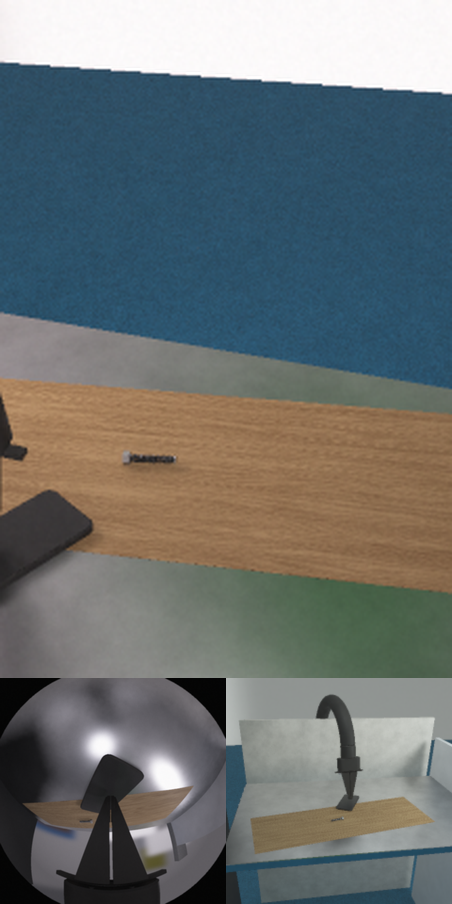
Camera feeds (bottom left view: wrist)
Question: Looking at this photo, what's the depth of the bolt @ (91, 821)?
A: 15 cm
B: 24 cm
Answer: B

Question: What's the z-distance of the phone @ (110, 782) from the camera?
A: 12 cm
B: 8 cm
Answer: A

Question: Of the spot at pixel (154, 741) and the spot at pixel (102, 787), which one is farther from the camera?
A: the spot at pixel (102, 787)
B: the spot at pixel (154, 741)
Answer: A

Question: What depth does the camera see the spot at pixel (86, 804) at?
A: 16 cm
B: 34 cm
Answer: A

